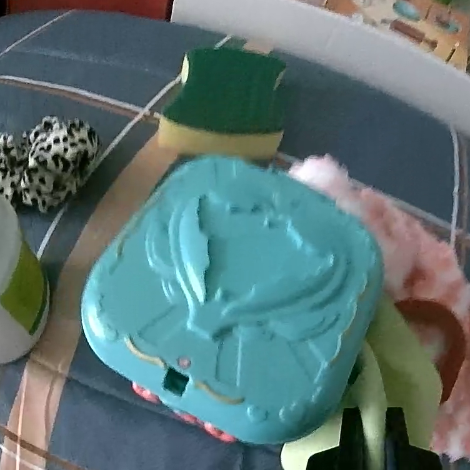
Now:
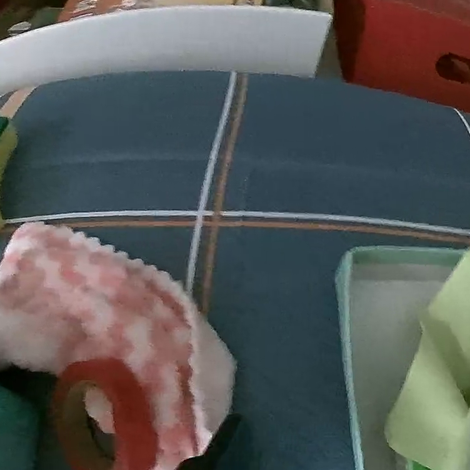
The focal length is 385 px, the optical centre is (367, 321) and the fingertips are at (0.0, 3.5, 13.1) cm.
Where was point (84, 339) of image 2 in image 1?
[421, 282]
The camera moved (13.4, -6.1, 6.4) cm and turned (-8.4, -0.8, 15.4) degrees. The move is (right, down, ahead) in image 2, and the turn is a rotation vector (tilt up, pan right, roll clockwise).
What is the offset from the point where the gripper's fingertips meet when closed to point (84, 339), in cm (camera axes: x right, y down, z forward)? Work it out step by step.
In image 1: (421, 282)
Lens distortion: too large to triangulate
Depth ≈ 12.4 cm
Right of the camera ≈ -11.4 cm
Down from the camera ≈ 0.7 cm
From the fingertips = (right, down, depth) - fingertips = (-11.4, 0.7, 12.4) - (0.0, 3.5, 13.1) = (-11.4, -2.8, -0.7) cm
Between the fingers? no
